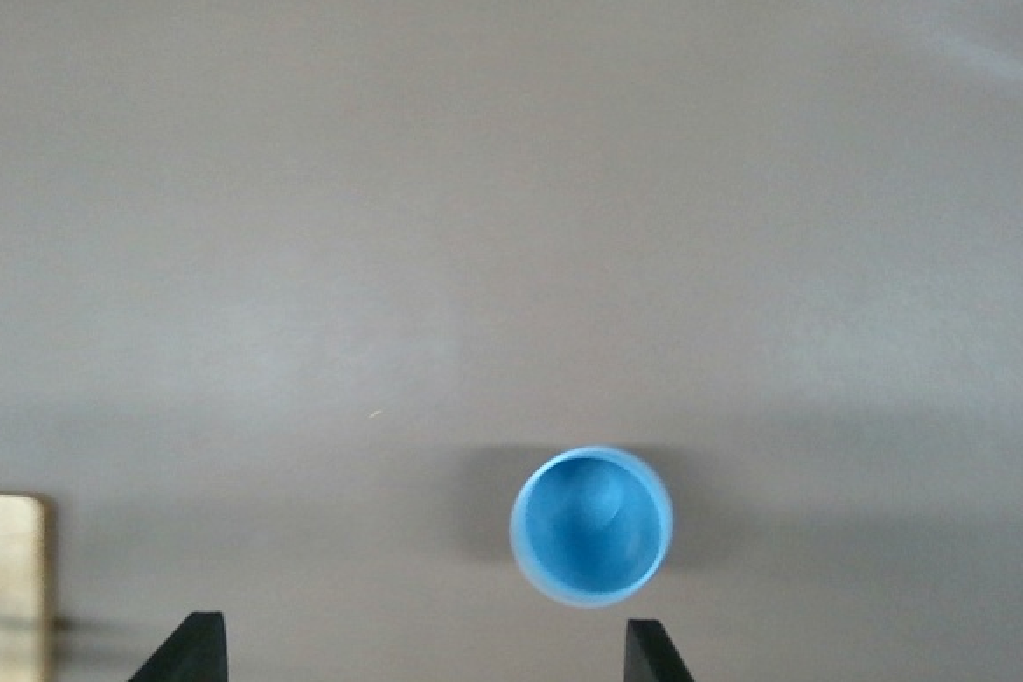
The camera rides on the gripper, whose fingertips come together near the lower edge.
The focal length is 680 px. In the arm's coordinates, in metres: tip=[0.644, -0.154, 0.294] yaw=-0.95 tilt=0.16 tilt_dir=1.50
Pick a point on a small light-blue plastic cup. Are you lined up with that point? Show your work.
Small light-blue plastic cup: pixel (593, 513)
Going straight down, the gripper lands at: (510, 497)
Error right in the image: about 0.055 m
Error up in the image: about -0.011 m
Image right, in the arm's axes = (cos(yaw), sin(yaw)) = (cos(-0.95), sin(-0.95)) = (0.582, -0.813)
Image up, in the arm's axes = (-sin(yaw), cos(yaw)) = (0.813, 0.582)
Move = error right * image right + error up * image up = 0.055 * (0.582, -0.813) + (-0.011) * (0.813, 0.582) = (0.023, -0.051) m
New position = tip + move = (0.644, -0.154) + (0.023, -0.051) = (0.667, -0.205) m
Distance to move = sqrt(0.023^2 + (-0.051)^2) = 0.056 m
Lined up (within 0.02 m)? 0.056 >= 0.02, so no
